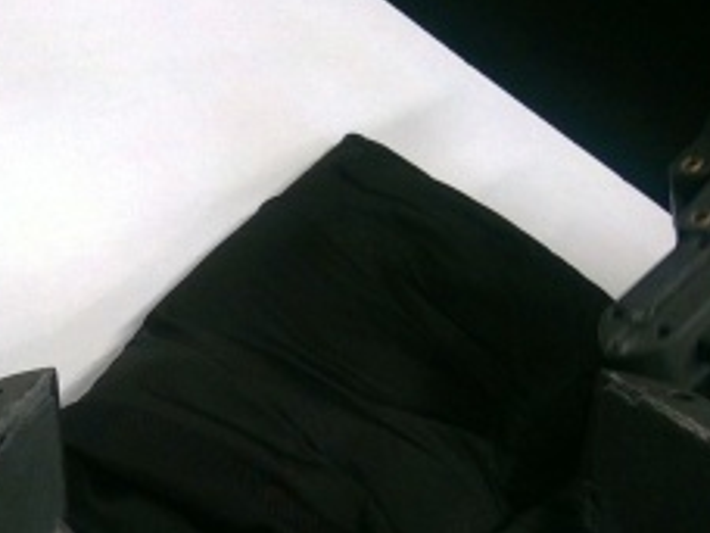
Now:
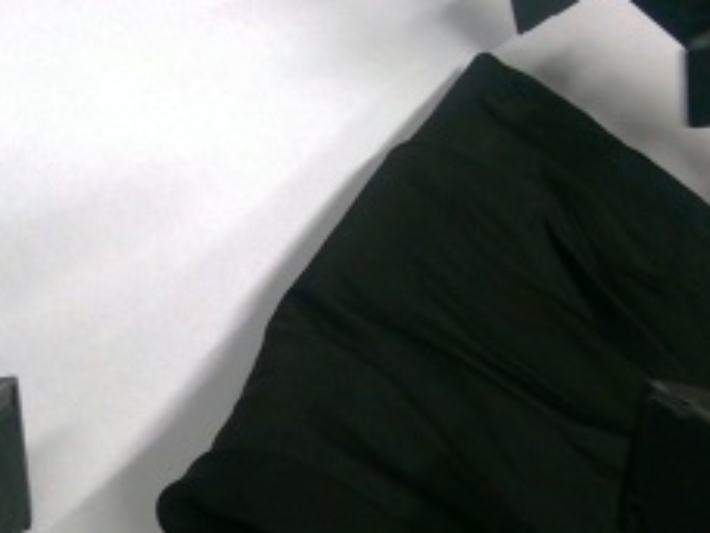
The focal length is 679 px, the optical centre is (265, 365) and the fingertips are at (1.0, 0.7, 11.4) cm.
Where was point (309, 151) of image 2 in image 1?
[195, 210]
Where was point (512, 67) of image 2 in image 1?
[378, 143]
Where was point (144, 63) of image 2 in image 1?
[57, 145]
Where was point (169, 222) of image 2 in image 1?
[69, 267]
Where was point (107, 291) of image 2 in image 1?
[9, 318]
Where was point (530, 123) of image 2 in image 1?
[386, 186]
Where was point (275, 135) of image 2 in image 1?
[166, 199]
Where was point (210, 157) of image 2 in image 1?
[108, 216]
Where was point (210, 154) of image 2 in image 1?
[108, 214]
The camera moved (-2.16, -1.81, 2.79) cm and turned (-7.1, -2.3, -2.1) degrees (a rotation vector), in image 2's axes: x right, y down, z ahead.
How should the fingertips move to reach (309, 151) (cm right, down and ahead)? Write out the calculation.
In image 1: (195, 210)
Lens distortion: small
With the camera's turn undone = (195, 210) rotated by (7.1, 2.3, 2.1) degrees = (228, 117)
Shift in x = 228 - 309 = -81 px
Pixels from centre = 228 - 265 = -37 px
Depth = (focal length · move right - pixels from centre · move ahead) / shift = (679 · (-2.16) - (-37) · 2.79) / (-81) = (-1466.64 - (-103.23)) / (-81) = -1363.41 / (-81) = 16.8 cm
Right of the camera = (x - centre x) · depth / focal length = (309 - 265) · 16.8 / 679 = 1.1 cm
Down from the camera = (y - centre y) · depth / focal length = (151 - 365) · 16.8 / 679 = -5.3 cm
Offset = (right, down, depth) - fingertips = (1.1, -5.3, 16.8) - (1.0, 0.7, 11.4) = (0.1, -6.0, 5.4) cm
Between the fingers? no
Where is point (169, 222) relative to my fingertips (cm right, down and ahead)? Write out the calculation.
In image 1: (69, 267)
Lens distortion: small
With the camera's turn undone = (69, 267) rotated by (7.1, 2.3, 2.1) degrees = (99, 174)
Shift in x = 99 - 169 = -70 px
Pixels from centre = 99 - 265 = -166 px
Depth = (focal length · move right - pixels from centre · move ahead) / shift = (679 · (-2.16) - (-166) · 2.79) / (-70) = (-1466.64 - (-463.14)) / (-70) = -1003.5 / (-70) = 14.3 cm
Right of the camera = (x - centre x) · depth / focal length = (169 - 265) · 14.3 / 679 = -2.0 cm
Down from the camera = (y - centre y) · depth / focal length = (222 - 365) · 14.3 / 679 = -3.0 cm
Offset = (right, down, depth) - fingertips = (-2.0, -3.0, 14.3) - (1.0, 0.7, 11.4) = (-3.0, -3.7, 2.9) cm
Between the fingers? no
